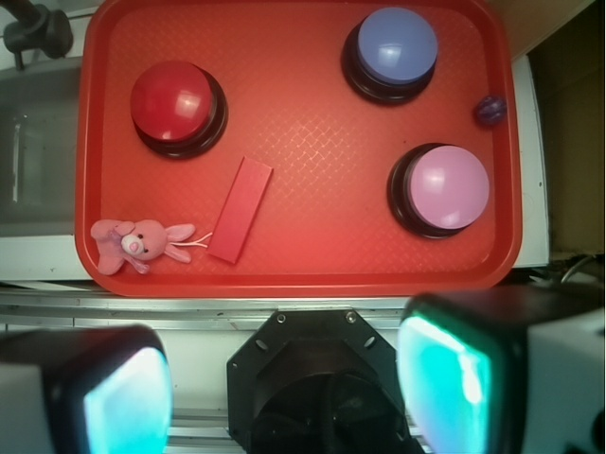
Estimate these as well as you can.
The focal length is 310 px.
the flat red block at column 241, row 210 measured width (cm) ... 3
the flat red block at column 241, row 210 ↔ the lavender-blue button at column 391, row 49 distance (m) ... 0.19
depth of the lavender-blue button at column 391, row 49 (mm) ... 259
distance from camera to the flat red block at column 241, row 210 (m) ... 0.27
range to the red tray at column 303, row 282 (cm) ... 28
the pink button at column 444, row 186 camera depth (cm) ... 26
